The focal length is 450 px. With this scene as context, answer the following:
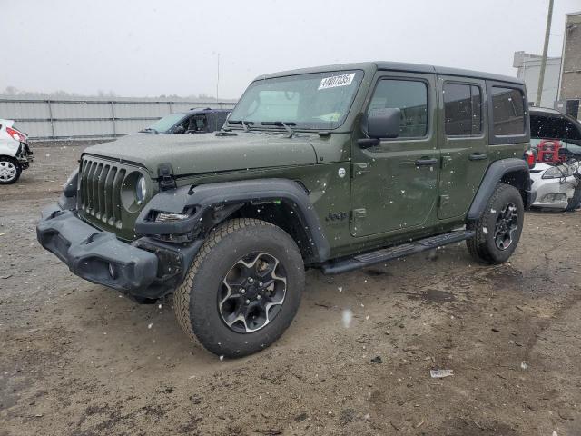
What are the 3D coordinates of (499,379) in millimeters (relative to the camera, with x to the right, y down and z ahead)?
(1276, 983, 2719)

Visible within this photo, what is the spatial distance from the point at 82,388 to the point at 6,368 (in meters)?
0.61

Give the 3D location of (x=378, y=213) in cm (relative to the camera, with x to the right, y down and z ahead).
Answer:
(70, -4, 355)

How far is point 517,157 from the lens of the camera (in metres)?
4.93

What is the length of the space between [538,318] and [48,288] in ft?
14.2

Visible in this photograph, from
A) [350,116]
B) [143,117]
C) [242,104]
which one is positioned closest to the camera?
[350,116]

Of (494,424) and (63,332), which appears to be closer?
(494,424)

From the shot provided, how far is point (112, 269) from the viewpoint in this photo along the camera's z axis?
258 cm

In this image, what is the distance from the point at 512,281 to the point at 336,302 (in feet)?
6.34

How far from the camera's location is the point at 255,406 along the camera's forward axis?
8.05 ft

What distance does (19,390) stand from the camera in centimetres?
264

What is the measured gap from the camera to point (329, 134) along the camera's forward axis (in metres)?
3.29

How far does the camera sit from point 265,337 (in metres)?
2.96

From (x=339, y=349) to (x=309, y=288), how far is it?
47.1 inches

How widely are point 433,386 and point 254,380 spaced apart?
1069 millimetres

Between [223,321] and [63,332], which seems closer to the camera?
[223,321]

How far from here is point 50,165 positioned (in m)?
13.8

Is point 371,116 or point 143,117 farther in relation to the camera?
point 143,117

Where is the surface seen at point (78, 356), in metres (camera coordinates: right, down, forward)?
(-1.44, 0.94, 3.03)

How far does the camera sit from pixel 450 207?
4203 mm

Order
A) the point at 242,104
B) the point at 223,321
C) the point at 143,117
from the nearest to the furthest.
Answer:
the point at 223,321
the point at 242,104
the point at 143,117

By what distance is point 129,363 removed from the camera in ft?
9.64

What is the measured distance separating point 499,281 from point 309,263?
2.31m
